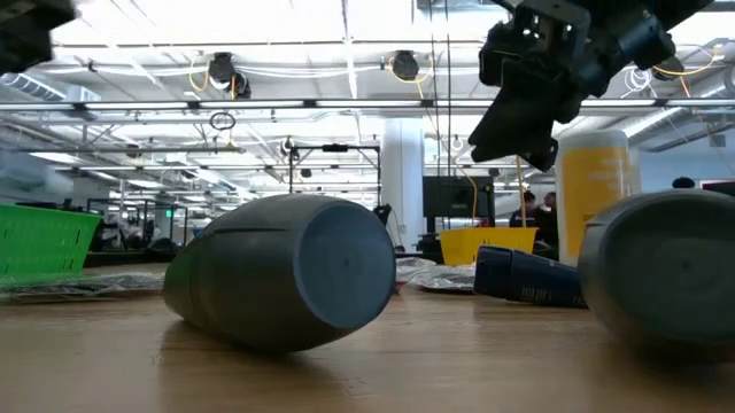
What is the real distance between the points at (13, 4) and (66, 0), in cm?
2.6
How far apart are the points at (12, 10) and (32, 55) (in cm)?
3.6
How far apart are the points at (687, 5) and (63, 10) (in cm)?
50.1
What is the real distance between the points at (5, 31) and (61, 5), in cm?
8.6
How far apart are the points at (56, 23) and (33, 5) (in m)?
0.025
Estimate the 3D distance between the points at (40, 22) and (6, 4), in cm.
2.6
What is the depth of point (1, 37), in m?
0.278
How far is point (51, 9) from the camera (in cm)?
22.8
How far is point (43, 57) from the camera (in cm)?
30.3
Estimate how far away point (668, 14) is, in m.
0.354
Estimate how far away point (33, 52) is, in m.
0.297
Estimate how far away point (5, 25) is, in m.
0.268
